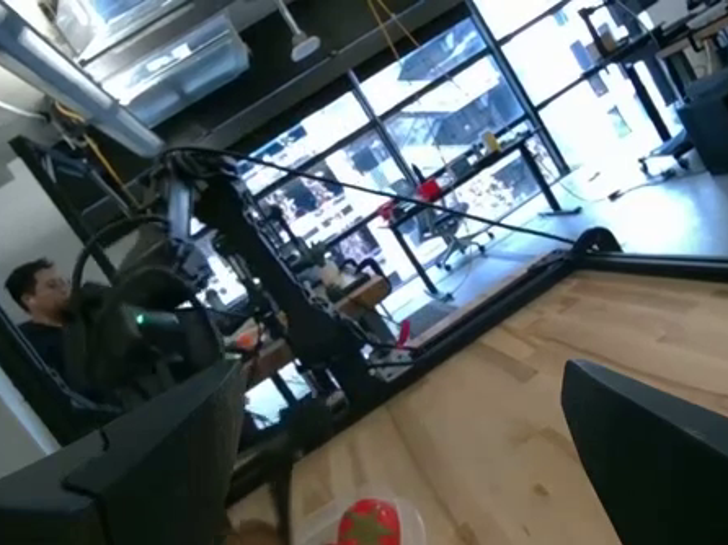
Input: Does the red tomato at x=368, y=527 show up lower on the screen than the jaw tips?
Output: yes
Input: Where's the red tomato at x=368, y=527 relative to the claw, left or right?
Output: left
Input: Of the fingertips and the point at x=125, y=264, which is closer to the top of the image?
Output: the point at x=125, y=264
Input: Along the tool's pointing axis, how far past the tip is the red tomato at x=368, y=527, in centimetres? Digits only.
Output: 22.3
